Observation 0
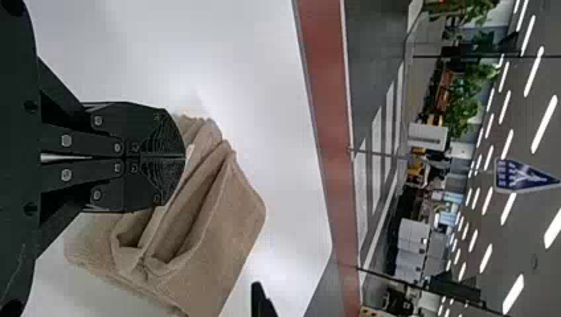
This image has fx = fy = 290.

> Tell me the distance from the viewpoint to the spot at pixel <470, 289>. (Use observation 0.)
Roughly 4.28 m
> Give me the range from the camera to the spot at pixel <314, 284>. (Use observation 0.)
Roughly 0.81 m
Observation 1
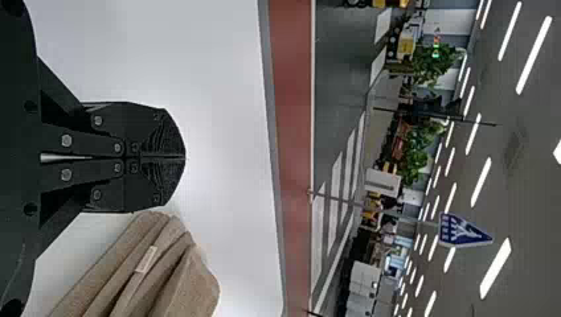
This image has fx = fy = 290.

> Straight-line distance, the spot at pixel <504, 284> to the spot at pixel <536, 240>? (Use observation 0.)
Roughly 1.55 m
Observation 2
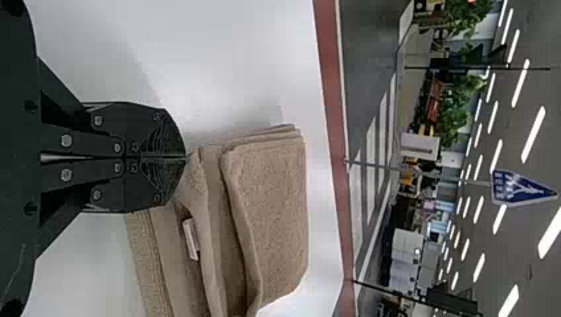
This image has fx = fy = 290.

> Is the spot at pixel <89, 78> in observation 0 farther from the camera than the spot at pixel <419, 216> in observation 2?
No
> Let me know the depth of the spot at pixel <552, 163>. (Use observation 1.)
Roughly 3.57 m
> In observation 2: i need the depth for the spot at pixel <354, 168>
Roughly 4.14 m
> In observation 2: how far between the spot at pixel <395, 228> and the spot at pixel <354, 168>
Roughly 5.29 m
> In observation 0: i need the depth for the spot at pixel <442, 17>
Roughly 7.80 m
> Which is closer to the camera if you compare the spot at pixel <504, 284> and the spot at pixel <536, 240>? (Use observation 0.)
The spot at pixel <536, 240>
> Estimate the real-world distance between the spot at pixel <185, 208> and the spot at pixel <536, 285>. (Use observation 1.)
Roughly 4.64 m
